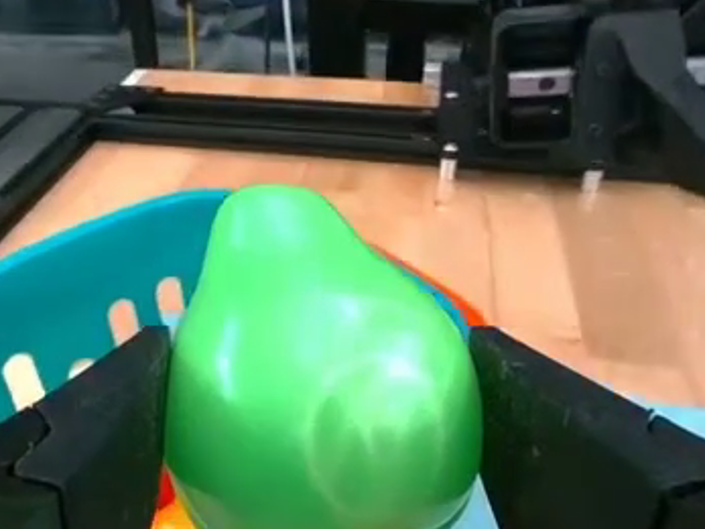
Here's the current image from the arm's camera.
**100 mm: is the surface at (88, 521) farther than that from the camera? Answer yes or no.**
No.

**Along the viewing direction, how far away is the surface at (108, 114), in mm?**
567

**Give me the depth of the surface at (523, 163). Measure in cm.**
53.0

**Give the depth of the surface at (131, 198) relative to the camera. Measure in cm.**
48.8

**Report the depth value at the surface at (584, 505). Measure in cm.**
7.6

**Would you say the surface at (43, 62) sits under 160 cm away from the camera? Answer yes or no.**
No.

